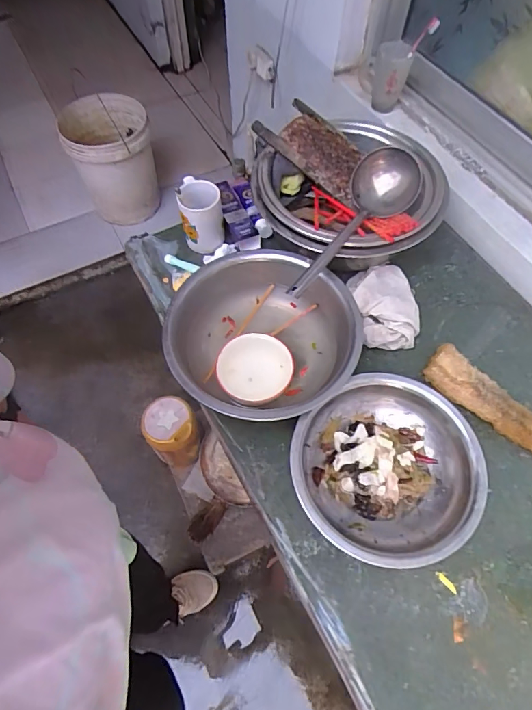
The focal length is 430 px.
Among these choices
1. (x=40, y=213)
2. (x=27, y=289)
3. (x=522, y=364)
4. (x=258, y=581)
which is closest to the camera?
(x=522, y=364)

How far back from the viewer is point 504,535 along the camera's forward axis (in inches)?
25.03

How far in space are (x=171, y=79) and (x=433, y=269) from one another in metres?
2.259

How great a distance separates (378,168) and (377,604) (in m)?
0.714

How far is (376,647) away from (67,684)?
46.4 centimetres

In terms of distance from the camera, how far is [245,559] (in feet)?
4.045

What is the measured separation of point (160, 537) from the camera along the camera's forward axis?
123.8 centimetres

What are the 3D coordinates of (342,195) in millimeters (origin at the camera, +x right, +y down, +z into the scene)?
(145, -302, 812)

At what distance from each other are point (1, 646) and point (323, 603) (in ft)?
1.578

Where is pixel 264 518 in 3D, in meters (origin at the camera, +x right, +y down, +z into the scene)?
(-0.002, 0.252, 0.659)

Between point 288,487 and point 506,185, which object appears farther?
point 506,185

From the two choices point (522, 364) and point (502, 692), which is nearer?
point (502, 692)

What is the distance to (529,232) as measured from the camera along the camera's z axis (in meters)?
0.829

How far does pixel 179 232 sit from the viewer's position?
936 millimetres

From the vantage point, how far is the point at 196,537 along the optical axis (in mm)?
1052

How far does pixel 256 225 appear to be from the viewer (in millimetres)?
906

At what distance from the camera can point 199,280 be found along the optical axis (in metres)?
0.777

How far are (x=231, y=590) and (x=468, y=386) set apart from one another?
2.998 feet

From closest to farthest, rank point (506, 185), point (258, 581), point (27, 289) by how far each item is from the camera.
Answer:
point (506, 185)
point (258, 581)
point (27, 289)

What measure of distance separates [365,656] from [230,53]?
1.888m

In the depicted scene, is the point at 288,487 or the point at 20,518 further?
the point at 288,487

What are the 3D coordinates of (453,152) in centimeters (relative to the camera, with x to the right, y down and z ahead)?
(41.6, -44.9, 94.9)

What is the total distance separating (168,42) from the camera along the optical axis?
7.799 ft
